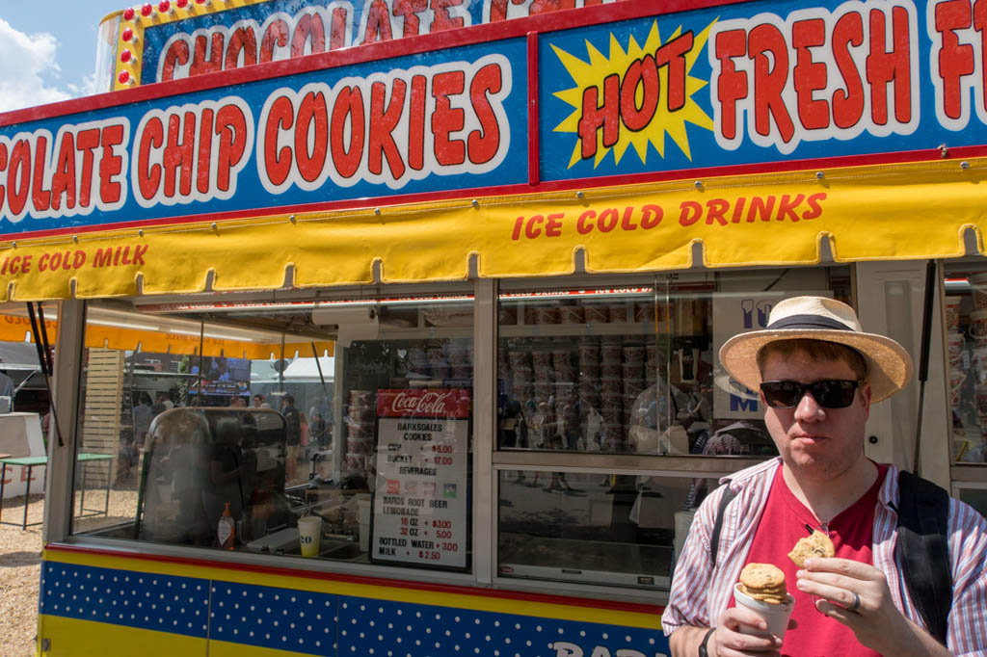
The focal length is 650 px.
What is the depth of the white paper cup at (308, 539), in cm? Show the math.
Edges: (310, 515), (310, 558)
True size ≈ 24.1 cm
Apparent size = 558 - 515 = 43 px
Distance = focal length × true size / apparent size = 650 × 24.1 / 43 = 364.3 cm
